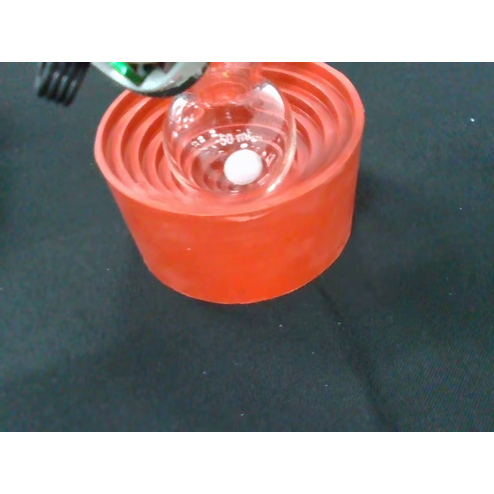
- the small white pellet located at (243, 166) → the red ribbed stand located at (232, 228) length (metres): 0.024
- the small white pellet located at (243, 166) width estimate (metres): 0.013
